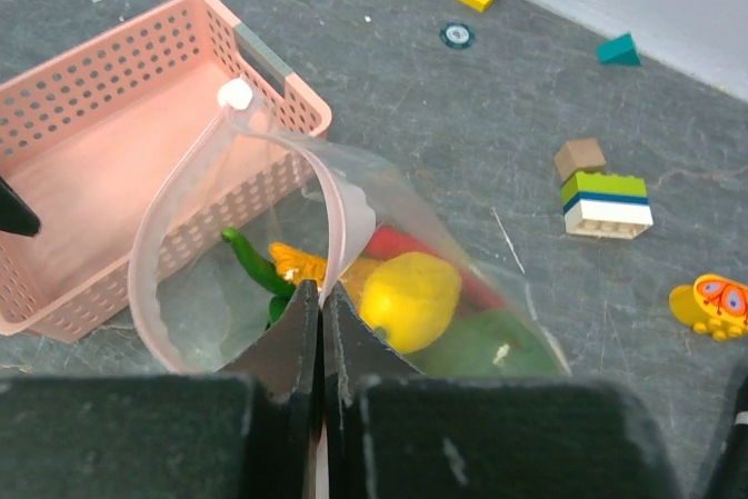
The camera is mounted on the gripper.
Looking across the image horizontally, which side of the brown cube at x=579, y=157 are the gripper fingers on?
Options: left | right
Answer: left
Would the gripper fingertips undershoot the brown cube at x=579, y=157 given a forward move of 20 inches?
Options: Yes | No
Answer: No
